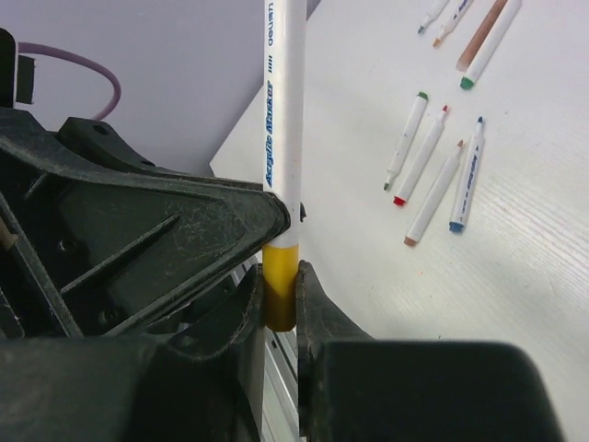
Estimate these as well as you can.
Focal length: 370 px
- Could you work out the distance between the point at (29, 73) and the point at (182, 276), in millimeters? A rough figure will do.
- Approx. 142 millimeters
- How far is the point at (190, 403) from where the picture was taken, in millimeters? A rough figure will do.
- Approx. 49 millimeters
- Of the point at (65, 327) and the point at (526, 188), which has the smaller depth?
- The point at (65, 327)
- What's the distance from my viewpoint to the point at (248, 25), in millimeters? A rough figure will do.
- Approx. 583 millimeters
- Along the viewing direction, how far away is the point at (182, 276), in millimeters? A rough figure will do.
- Approx. 121 millimeters
- How far is the point at (212, 274) from the point at (190, 403), in millimeters? A rough figure will do.
- Approx. 69 millimeters
- i need the depth for the point at (29, 73)
(Unit: millimeters) A rough figure will do.
- Approx. 177 millimeters
- Estimate the distance from the camera to the point at (212, 274). (Unit: millimeters) A rough figure will do.
- Approx. 116 millimeters
